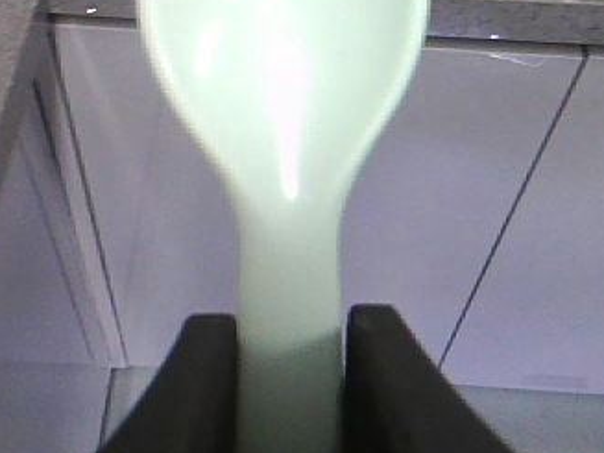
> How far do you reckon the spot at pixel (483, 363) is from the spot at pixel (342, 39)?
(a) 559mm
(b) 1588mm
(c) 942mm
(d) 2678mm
c
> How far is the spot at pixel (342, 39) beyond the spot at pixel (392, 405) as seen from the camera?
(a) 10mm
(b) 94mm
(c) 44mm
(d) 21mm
c
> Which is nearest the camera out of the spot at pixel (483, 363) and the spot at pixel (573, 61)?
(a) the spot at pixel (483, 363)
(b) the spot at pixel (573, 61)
b
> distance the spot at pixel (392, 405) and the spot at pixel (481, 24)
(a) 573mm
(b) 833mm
a
